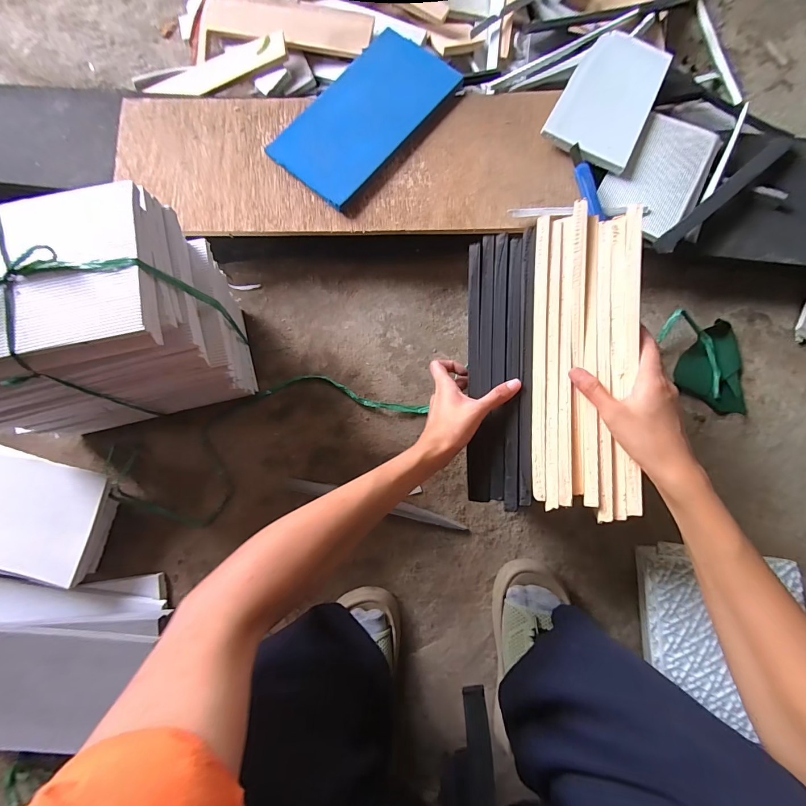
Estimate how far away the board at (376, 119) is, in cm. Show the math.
Endpoints: (429, 51), (300, 182)
Physical size ≈ 27.5 cm
Apparent size = √((429 - 300)² + (182 - 51)²) = 184 px
Focal length ≈ 360 px
Depth = focal length · physical size / apparent size = 360 · 27.5 / 184 = 53.8 cm
